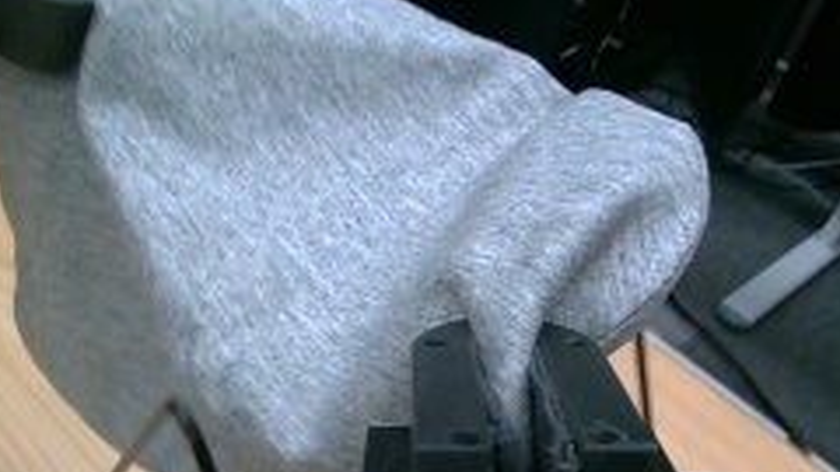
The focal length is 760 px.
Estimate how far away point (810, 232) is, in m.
1.635
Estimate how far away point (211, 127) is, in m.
0.179
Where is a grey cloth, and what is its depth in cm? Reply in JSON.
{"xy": [306, 180], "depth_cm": 17.5}
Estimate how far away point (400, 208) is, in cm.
16.8
